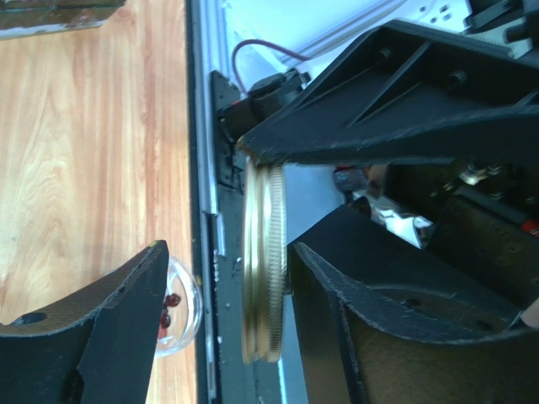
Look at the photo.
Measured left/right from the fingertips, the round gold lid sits 1 cm to the right.
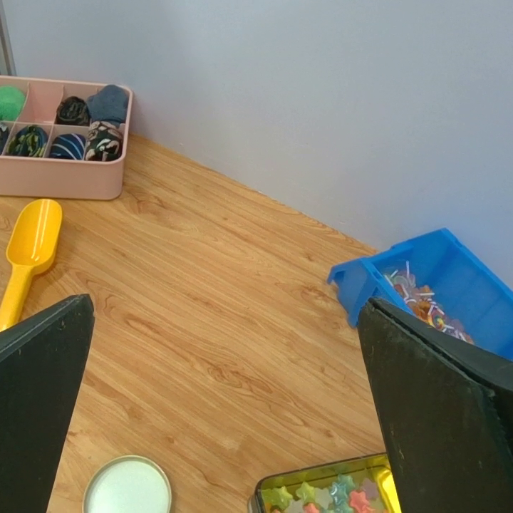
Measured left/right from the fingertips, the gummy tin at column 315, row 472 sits 9 cm to the right.
